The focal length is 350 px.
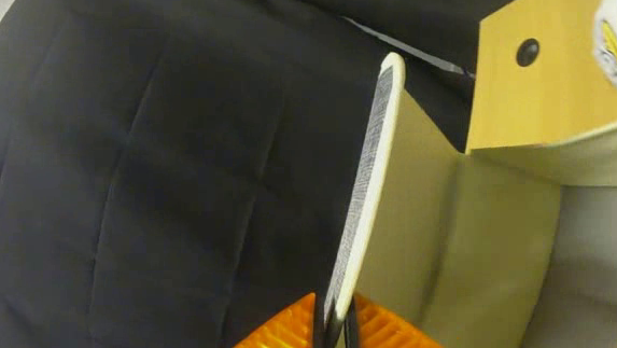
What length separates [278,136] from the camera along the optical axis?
2.895ft

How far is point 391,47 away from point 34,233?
115.7 cm

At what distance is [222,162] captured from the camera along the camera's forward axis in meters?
0.846

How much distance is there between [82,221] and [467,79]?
119.8cm

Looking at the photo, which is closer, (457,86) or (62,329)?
(62,329)

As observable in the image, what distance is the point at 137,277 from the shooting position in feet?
2.505

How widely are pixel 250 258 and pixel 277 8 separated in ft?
2.509

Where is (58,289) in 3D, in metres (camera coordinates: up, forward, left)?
(-0.356, 0.709, 0.658)

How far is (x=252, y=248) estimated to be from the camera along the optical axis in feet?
2.755

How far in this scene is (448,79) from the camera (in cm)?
98.7

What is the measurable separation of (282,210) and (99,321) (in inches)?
23.93

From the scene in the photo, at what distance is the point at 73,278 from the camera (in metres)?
0.723

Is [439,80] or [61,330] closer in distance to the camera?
[61,330]

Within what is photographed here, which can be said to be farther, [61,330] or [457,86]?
[457,86]

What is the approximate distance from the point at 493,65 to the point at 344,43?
43.8cm

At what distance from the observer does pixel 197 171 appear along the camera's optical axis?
0.827 metres

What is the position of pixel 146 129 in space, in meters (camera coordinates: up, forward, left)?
(0.120, 0.807, 0.402)

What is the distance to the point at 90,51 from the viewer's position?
2.547ft

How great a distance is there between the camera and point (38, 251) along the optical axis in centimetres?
70.4

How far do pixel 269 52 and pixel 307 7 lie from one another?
19.5 centimetres

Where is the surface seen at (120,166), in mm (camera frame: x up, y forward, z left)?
(15, 782, 463)
